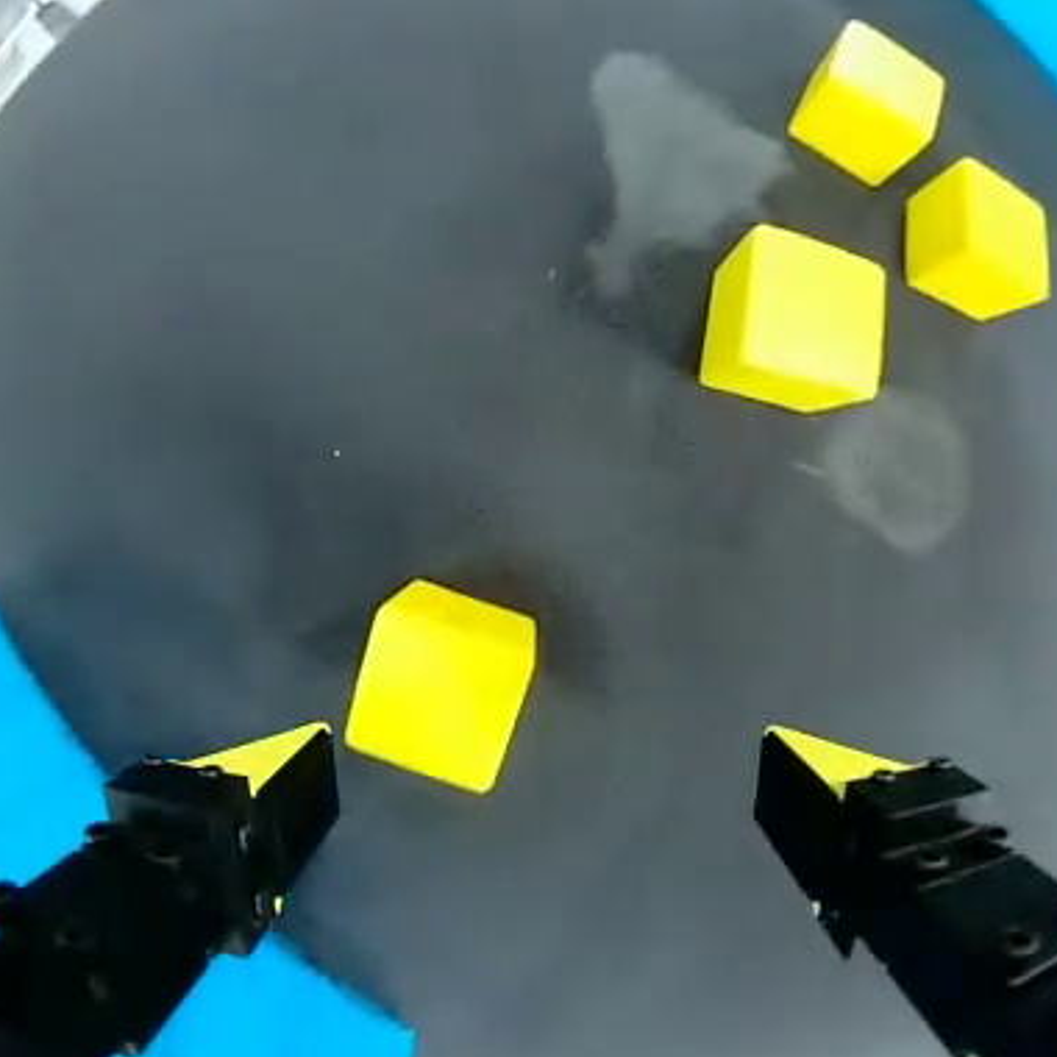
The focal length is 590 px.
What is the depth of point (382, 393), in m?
0.129
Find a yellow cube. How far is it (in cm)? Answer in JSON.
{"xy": [446, 660], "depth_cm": 10.3}
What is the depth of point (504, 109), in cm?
12.5
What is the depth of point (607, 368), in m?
0.130
